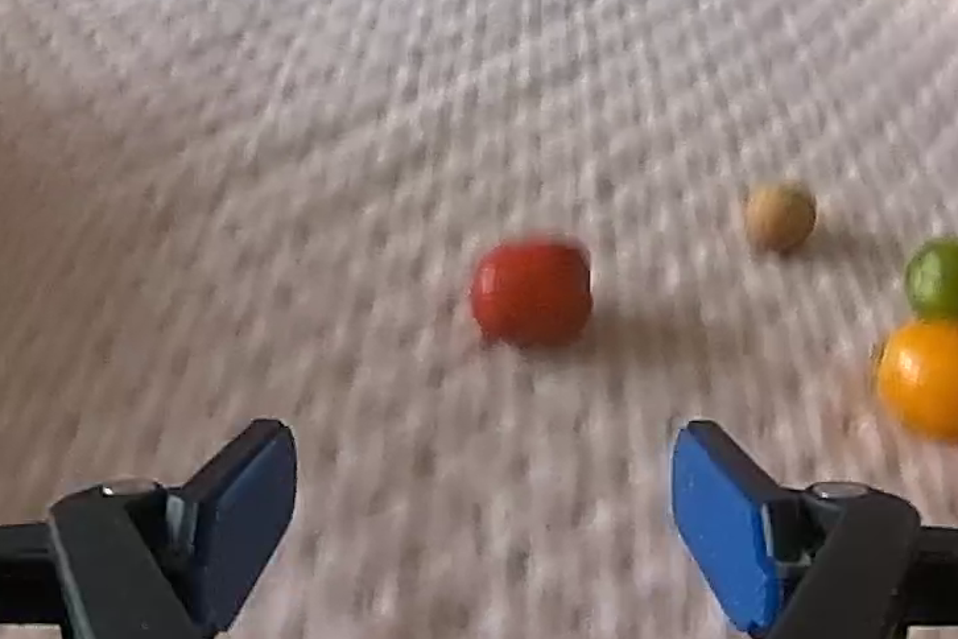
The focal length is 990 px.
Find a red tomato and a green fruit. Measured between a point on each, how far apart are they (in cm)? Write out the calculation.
Red tomato: at (528, 292), depth ≈ 27.1 cm
Green fruit: at (946, 280), depth ≈ 27.9 cm
Offset across the image ≈ 12.9 cm
Depth offset = 27.9 − 27.1 = 0.8 cm
Total distance = √(offset across the image² + depth offset²) = √(12.9² + 0.8²) = 12.9 cm
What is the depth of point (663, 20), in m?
0.449
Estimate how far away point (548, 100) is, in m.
0.393
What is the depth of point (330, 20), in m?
0.449
